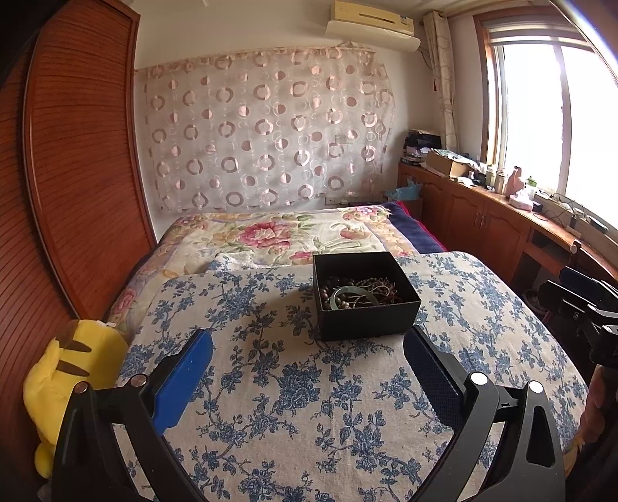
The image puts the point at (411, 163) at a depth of 1.99 m.
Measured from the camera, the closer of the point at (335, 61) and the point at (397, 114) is the point at (335, 61).
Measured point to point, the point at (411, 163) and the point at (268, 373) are 2.29 m apart.
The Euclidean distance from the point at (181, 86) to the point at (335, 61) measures 1.36 m.
